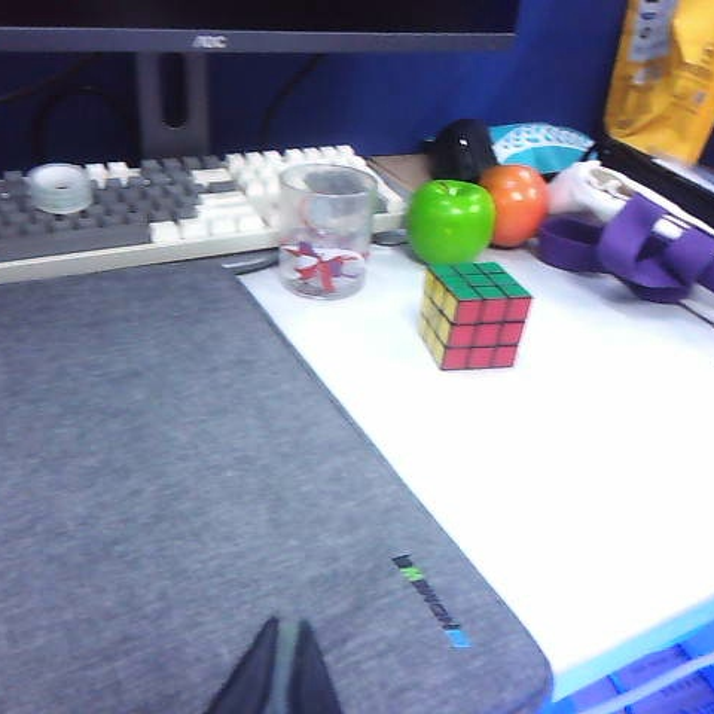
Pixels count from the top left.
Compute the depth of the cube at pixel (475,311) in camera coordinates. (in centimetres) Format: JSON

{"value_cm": 45.1}

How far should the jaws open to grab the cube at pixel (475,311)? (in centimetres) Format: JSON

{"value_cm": 7.5}

